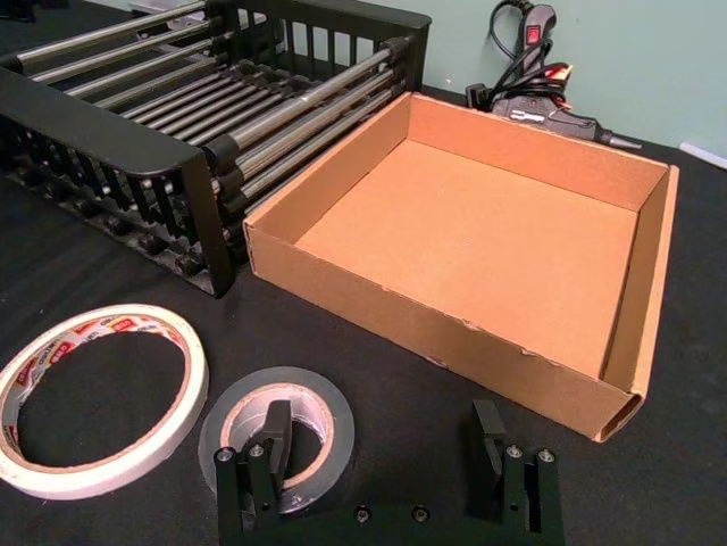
**What's the length of the vector from the silver tape located at (336, 414) to point (507, 140)?**
Looks like 252 millimetres.

**At what distance from the camera does point (335, 222) appear?**
Around 300 millimetres.

**Please tell me whether point (165, 348) or point (507, 140) is farther from the camera.**
point (507, 140)

**I want to know how far the silver tape located at (336, 414) is from the camera.**
Roughly 186 millimetres.

**Please estimate how far point (399, 388) lies from point (201, 179).**
About 134 millimetres, straight-line.

